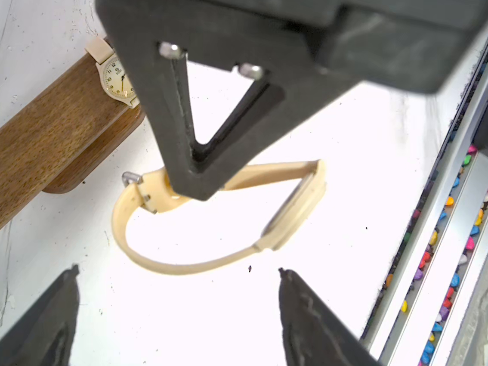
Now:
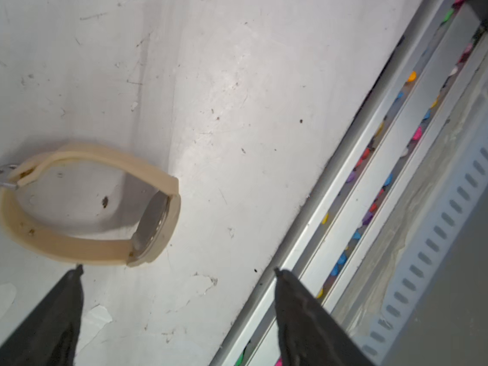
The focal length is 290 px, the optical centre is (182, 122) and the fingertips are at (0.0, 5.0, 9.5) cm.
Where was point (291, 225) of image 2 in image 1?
[374, 308]
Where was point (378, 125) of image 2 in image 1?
[431, 235]
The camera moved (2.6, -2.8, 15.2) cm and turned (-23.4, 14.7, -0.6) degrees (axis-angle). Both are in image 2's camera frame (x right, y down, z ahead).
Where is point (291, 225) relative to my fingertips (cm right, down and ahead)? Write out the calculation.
Match in image 1: (374, 308)
Lens distortion: small, but non-square pixels can throw off triangulation
Depth by eye ≈ 18.2 cm
Right of the camera ≈ 6.9 cm
Down from the camera ≈ 6.1 cm
From the fingertips = (right, down, depth) - fingertips = (6.9, 6.1, 18.2) - (0.0, 5.0, 9.5) = (6.9, 1.1, 8.7) cm
Between the fingers? no
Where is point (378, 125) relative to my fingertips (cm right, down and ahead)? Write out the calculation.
Match in image 1: (431, 235)
Lens distortion: small
With the camera's turn undone = (431, 235) rotated by (23.4, -14.7, 0.6) degrees = (312, 105)
Parallax in x = 312 - 378 = -66 px
Pixels from centre = 312 - 182 = 130 px
Depth = (focal length * move right - pixels from centre * move ahead) / parallax = (290 * 2.6 - 130 * 15.2) / (-66) = (754 - 1976) / (-66) = -1222 / (-66) = 18.5 cm
Right of the camera = (x - centre x) * depth / focal length = (378 - 182) * 18.5 / 290 = 12.5 cm
Down from the camera = (y - centre y) * depth / focal length = (125 - 122) * 18.5 / 290 = 0.2 cm
From the fingertips = (right, down, depth) - fingertips = (12.5, 0.2, 18.5) - (0.0, 5.0, 9.5) = (12.5, -4.8, 9.0) cm
Between the fingers? no
